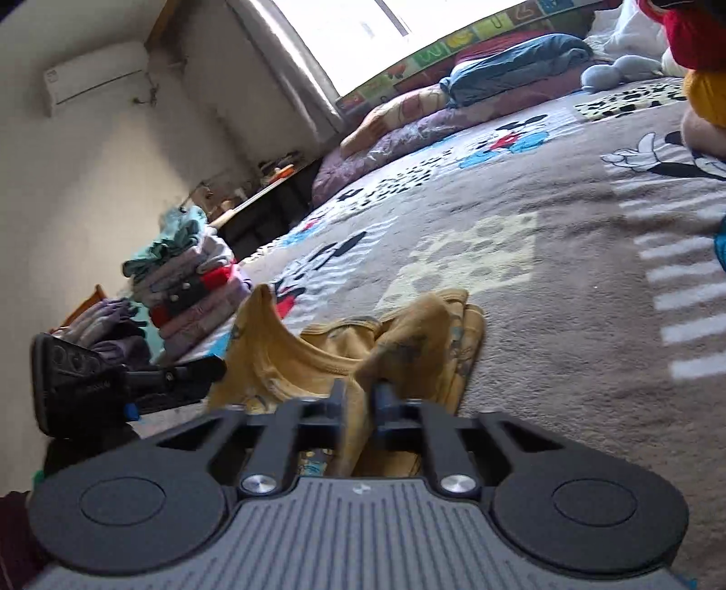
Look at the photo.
how much farther the point at (253, 86) is than the point at (263, 474): 172 centimeters
distance from camera to the point at (239, 121): 204 centimeters
3D distance between the point at (551, 178) and the point at (263, 474): 39 centimeters
camera depth of the point at (270, 112): 187 centimeters
camera depth of the point at (292, 145): 200 centimeters
the point at (350, 23) distance from lens: 140 centimeters
